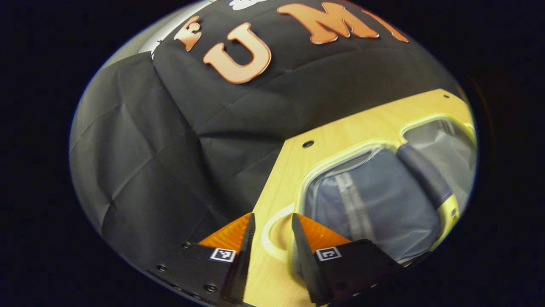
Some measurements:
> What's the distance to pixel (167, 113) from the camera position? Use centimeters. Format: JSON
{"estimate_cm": 53.5}
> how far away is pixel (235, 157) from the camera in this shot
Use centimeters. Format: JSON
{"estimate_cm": 72.3}
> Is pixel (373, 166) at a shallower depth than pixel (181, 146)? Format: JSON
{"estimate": true}
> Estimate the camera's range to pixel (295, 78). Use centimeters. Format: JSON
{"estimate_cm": 47.2}
